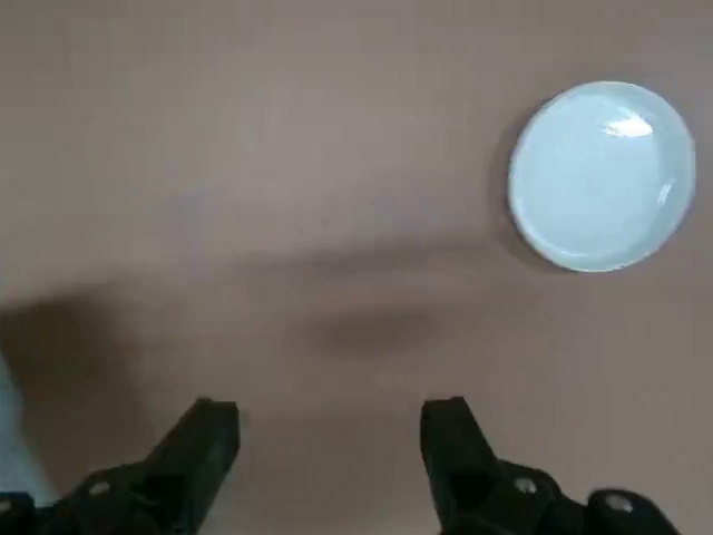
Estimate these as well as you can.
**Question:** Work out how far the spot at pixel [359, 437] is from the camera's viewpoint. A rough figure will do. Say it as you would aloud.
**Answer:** Forty-eight centimetres

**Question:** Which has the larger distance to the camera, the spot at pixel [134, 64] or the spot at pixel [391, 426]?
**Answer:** The spot at pixel [391, 426]

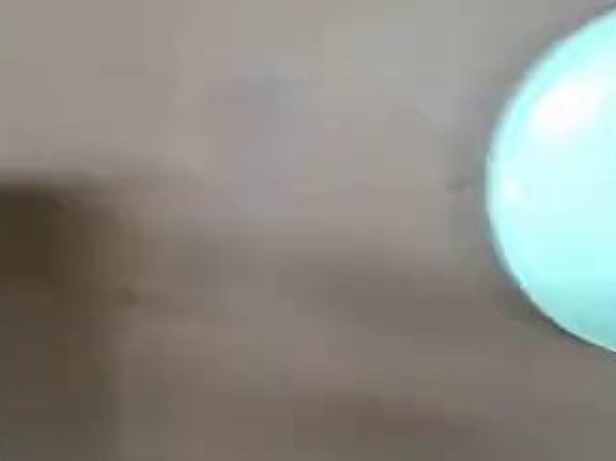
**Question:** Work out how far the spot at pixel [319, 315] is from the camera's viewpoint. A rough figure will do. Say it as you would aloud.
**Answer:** Forty-four centimetres

